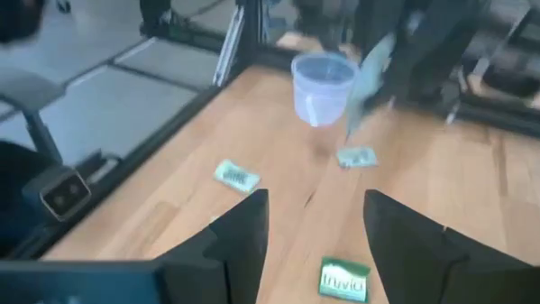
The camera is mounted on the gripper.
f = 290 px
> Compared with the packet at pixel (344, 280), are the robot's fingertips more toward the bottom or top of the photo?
The robot's fingertips are nearer the top of the photo than the packet at pixel (344, 280).
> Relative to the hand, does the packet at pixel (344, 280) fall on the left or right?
Should be right.
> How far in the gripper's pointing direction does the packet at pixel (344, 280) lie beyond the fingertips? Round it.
14cm or so.
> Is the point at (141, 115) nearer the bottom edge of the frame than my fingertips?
No.
